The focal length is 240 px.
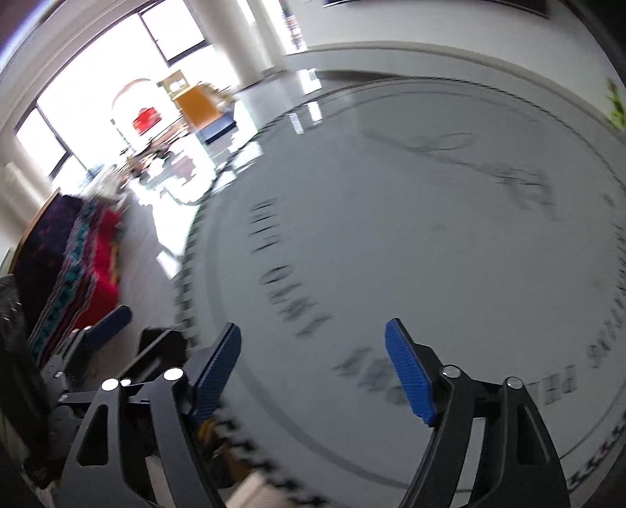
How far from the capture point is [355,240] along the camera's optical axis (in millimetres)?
226

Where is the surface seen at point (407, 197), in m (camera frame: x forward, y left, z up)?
(0.236, -0.100, 0.069)

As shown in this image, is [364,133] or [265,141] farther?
[265,141]

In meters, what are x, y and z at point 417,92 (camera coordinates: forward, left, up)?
(0.382, -0.221, 0.364)

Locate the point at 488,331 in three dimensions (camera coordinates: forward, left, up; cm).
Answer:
(14.5, -13.6, -5.4)

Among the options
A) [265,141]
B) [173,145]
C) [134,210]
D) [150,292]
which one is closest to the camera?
[265,141]

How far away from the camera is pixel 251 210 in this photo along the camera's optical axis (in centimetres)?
29.5

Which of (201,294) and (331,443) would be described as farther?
(201,294)

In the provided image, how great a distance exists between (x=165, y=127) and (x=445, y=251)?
3.060 meters

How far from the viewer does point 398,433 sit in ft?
0.422

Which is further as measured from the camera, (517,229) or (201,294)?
(201,294)

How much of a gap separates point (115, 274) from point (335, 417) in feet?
4.768

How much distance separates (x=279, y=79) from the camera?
2.442 m

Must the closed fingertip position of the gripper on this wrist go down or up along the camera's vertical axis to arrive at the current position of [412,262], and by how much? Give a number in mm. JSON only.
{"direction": "up", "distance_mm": 37}

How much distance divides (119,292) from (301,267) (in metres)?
1.333

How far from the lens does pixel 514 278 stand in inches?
6.19

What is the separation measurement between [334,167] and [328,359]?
0.234 m

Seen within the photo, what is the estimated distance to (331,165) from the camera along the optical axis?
0.301 meters

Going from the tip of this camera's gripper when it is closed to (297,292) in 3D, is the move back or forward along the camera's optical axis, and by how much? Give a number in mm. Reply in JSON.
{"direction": "forward", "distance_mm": 84}

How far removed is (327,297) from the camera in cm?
20.3

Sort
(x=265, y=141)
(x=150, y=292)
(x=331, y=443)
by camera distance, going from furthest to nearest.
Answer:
(x=150, y=292) → (x=265, y=141) → (x=331, y=443)

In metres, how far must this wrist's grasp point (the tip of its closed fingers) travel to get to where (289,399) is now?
0.080

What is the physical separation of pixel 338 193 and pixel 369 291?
0.128 metres

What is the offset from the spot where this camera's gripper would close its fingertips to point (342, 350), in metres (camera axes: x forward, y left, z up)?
(0.046, -0.021, -0.031)

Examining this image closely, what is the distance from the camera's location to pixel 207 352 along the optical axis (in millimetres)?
89

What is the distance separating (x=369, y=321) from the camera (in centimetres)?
18.1

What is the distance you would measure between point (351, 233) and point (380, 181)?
0.083 m
